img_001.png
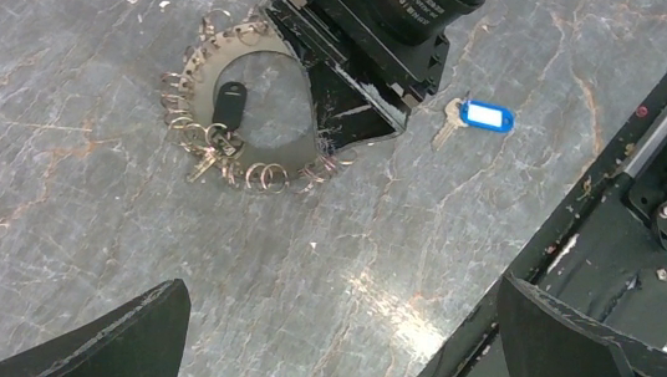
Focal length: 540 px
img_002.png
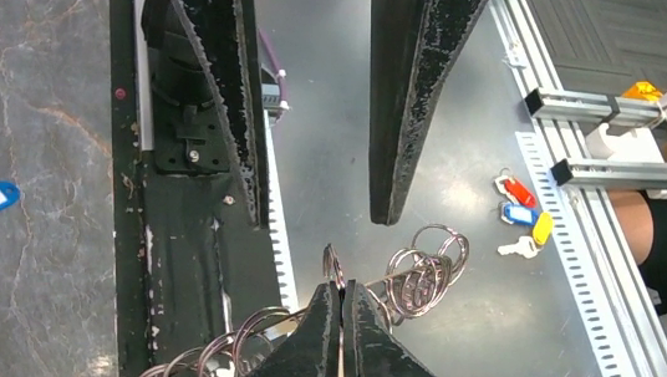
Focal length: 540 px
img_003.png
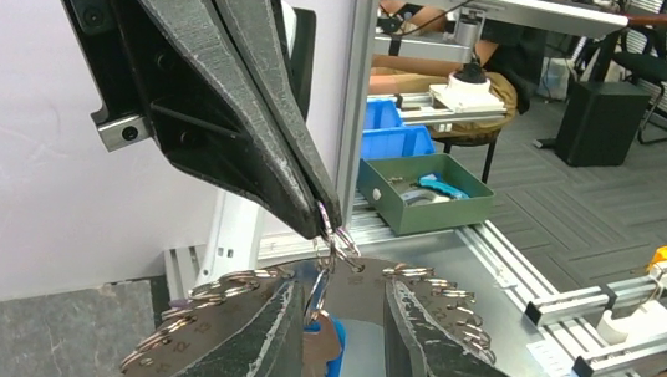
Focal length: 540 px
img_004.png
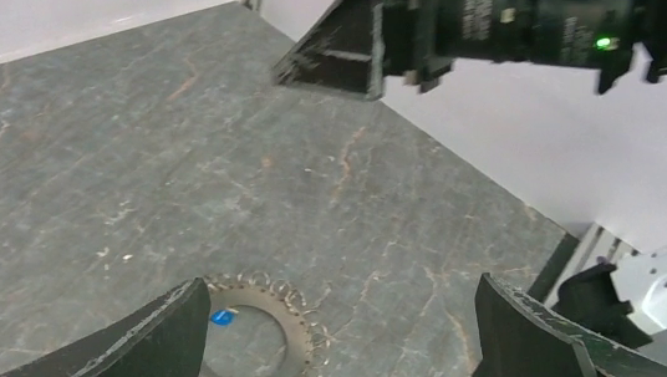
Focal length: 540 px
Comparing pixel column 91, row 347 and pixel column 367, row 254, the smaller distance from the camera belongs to pixel column 91, row 347.
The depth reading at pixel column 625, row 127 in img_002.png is 80cm.
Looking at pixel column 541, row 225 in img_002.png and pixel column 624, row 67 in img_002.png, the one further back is pixel column 624, row 67 in img_002.png.
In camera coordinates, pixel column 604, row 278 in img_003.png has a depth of 219cm.
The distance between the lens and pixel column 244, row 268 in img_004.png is 60cm.
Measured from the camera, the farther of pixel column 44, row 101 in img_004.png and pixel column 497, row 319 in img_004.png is pixel column 44, row 101 in img_004.png.
